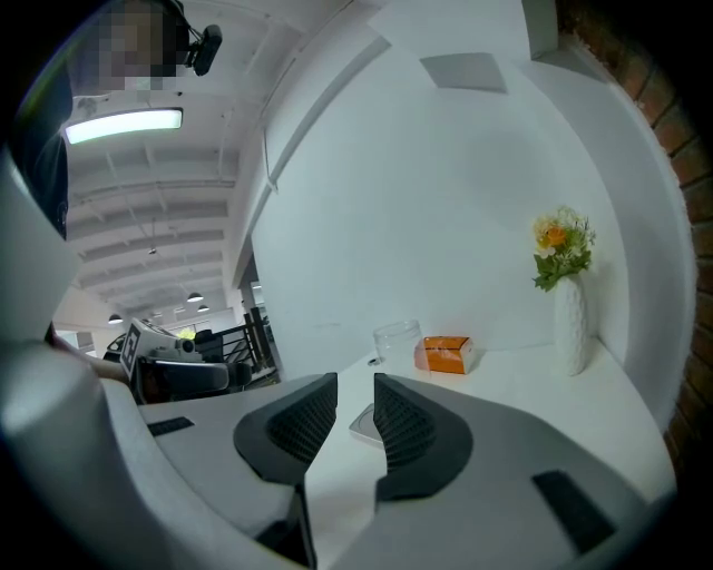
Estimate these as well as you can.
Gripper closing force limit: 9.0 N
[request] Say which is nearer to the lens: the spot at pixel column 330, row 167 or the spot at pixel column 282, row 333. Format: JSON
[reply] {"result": "spot at pixel column 330, row 167"}
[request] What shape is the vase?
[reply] The vase is tall, narrow and roughly cylindrical.
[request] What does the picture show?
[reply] A gripper's dark fingers reach over a white surface holding a clear glass container, an orange package and a white vase of flowers.
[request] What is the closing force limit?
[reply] 9.0 N
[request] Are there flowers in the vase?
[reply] Yes, there are.
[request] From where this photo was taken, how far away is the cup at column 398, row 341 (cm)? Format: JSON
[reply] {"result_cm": 21.3}
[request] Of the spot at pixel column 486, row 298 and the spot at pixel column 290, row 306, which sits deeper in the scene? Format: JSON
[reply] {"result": "spot at pixel column 290, row 306"}
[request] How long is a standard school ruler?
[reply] A standard school ruler is about 30 centimetres long.
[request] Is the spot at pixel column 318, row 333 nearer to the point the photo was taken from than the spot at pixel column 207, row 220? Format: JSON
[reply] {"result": true}
